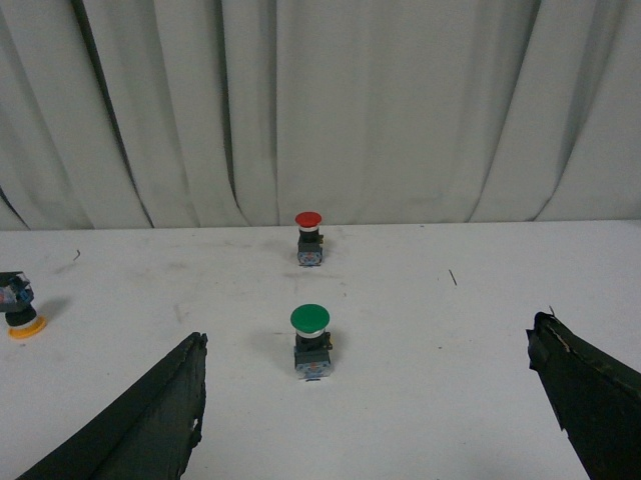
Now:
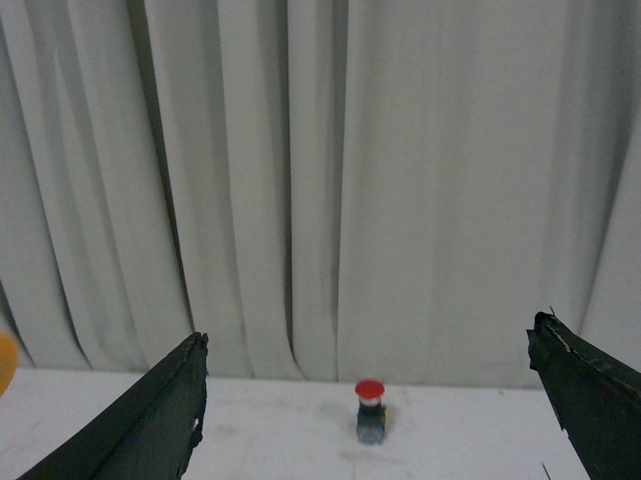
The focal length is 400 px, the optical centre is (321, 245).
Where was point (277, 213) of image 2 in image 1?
[210, 48]
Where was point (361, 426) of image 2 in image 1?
[301, 253]
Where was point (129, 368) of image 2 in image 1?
[69, 225]
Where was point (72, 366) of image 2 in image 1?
[7, 228]
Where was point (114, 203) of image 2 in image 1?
[20, 34]
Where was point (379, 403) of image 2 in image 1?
[316, 230]
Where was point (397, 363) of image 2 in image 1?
[332, 203]
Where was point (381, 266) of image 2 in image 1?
[316, 106]
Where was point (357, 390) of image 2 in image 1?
[297, 220]
